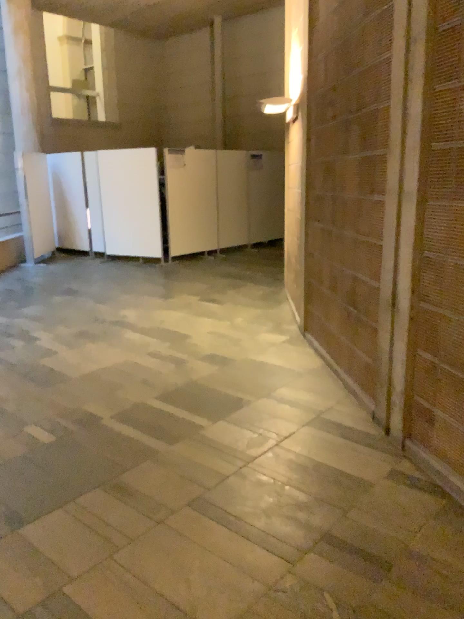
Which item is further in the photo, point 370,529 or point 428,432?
point 428,432

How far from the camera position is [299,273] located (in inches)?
195

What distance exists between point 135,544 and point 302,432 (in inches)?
48.3

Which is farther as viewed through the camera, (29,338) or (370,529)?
(29,338)

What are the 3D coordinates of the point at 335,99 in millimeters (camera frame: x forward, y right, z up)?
(3727, 755, 1463)

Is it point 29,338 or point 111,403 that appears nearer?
point 111,403

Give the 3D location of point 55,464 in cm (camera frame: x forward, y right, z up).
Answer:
(274, -93, -85)

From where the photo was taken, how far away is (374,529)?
220 cm

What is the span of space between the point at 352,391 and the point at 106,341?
2271 millimetres

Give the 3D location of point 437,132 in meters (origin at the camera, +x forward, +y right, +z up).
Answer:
(2.37, 0.95, 0.78)

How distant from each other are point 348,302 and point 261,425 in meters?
1.12

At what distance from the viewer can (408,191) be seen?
2.62 metres

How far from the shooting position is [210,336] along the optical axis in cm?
477

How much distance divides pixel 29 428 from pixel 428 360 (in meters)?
2.32

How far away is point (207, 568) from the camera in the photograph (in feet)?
6.56

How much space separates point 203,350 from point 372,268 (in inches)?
70.3

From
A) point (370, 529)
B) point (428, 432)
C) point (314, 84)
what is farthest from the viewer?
point (314, 84)

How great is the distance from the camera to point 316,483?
254 cm

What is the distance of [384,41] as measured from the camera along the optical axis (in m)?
2.77

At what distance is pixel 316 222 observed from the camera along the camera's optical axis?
4.38 meters

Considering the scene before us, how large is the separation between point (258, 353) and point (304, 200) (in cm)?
148

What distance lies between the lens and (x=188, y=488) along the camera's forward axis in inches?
98.7

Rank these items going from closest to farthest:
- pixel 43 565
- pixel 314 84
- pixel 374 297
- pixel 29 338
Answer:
pixel 43 565 → pixel 374 297 → pixel 314 84 → pixel 29 338
